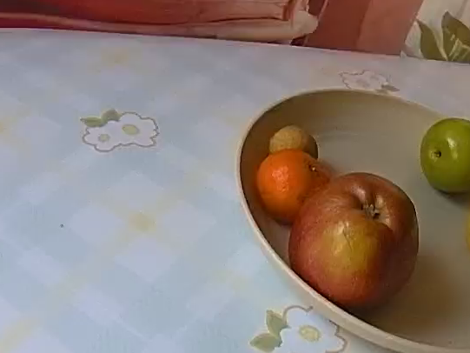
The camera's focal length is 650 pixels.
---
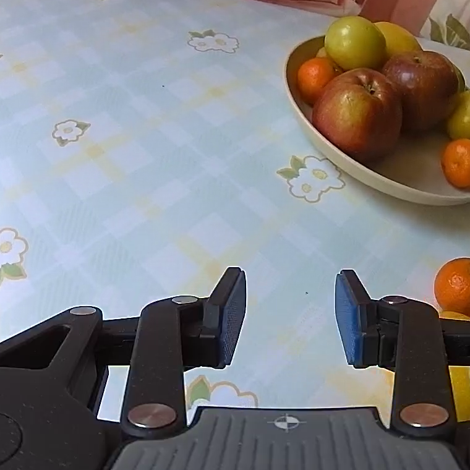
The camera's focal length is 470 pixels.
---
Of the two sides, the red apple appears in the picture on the right.
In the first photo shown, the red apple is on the right.
